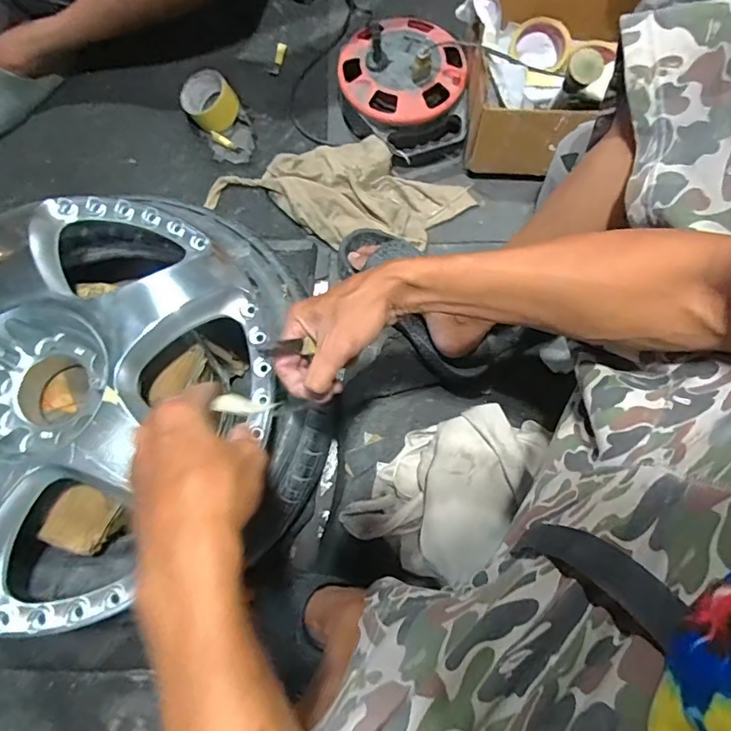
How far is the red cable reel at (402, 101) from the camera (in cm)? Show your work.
Edge pixels: (402, 16), (402, 166)
Real size ≈ 24.3 cm
Apparent size = 166 - 16 = 150 px
Focal length ≈ 510 px
Distance from the camera = focal length * real size / apparent size = 510 * 24.3 / 150 = 82.6 cm
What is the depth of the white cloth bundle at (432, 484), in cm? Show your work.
Edge pixels: (502, 408), (402, 565)
Real size ≈ 23.8 cm
Apparent size = sqrt((502 - 402)^2 + (565 - 408)^2) = 186 px
Distance from the camera = focal length * real size / apparent size = 510 * 23.8 / 186 = 65.3 cm
